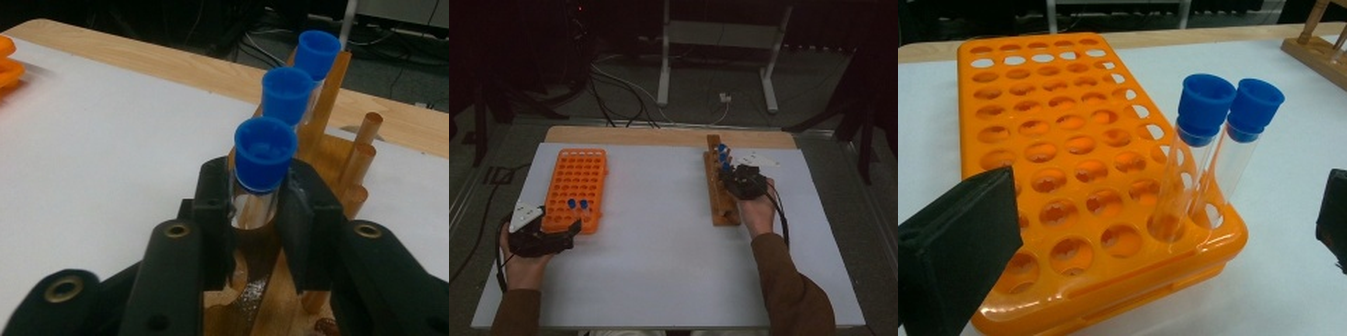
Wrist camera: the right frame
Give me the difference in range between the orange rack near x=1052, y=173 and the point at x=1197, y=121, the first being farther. 0.071 m.
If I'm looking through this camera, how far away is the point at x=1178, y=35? 0.481 m.
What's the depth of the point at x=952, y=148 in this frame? 0.240 m.
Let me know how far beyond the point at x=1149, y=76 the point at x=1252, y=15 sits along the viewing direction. 2.045 m.
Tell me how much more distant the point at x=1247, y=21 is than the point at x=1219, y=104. 2.205 m.
